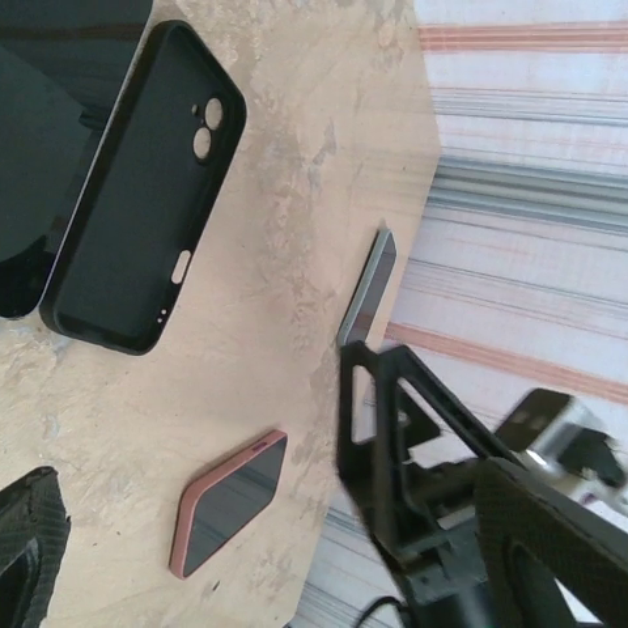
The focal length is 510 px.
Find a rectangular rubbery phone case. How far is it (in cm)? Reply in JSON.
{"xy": [144, 206], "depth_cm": 24.3}
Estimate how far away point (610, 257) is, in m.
0.701
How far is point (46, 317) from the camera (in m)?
0.210
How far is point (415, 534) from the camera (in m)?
0.222
